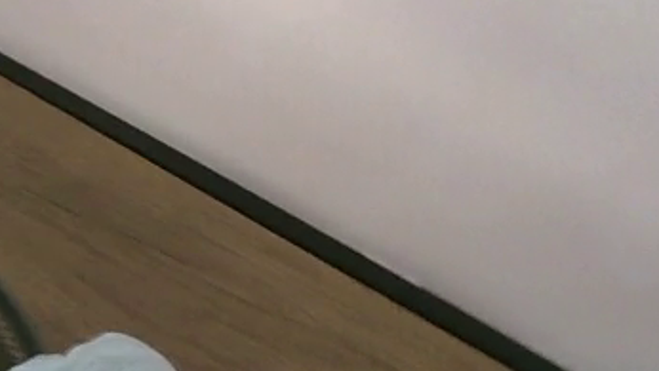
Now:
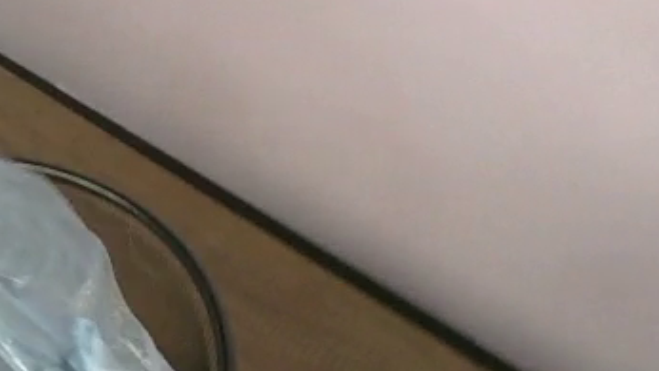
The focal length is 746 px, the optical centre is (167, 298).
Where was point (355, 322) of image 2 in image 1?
[236, 250]
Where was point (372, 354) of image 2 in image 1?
[256, 286]
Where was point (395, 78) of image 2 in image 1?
out of view
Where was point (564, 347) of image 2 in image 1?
[454, 260]
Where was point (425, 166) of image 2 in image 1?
[302, 73]
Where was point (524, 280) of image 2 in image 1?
[412, 195]
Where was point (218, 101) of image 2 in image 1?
out of view
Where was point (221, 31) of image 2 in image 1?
out of view
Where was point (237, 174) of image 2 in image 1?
[93, 81]
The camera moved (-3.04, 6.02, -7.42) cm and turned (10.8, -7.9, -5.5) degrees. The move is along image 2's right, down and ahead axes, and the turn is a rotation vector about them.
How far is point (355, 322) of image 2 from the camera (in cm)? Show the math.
Match in image 1: (236, 250)
Lens distortion: small
Without the rotation = (236, 250) rotated by (-10.8, 7.9, 5.5) degrees = (340, 404)
Disparity in y = 404 - 322 = 82 px
Pixels from centre = 404 - 298 = 106 px
Depth = (focal length * move down - pixels from centre * move ahead) / disparity = (746 * 6.02 - 106 * (-7.42)) / 82 = (4490.92 - (-786.52)) / 82 = 5277.44 / 82 = 64.4 cm
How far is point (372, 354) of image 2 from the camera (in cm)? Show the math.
Match in image 1: (256, 286)
Lens distortion: small
Without the rotation = (256, 286) rotated by (-10.8, 7.9, 5.5) degrees = (359, 444)
Disparity in y = 444 - 354 = 90 px
Pixels from centre = 444 - 298 = 146 px
Depth = (focal length * move down - pixels from centre * move ahead) / disparity = (746 * 6.02 - 146 * (-7.42)) / 90 = (4490.92 - (-1083.32)) / 90 = 5574.24 / 90 = 61.9 cm
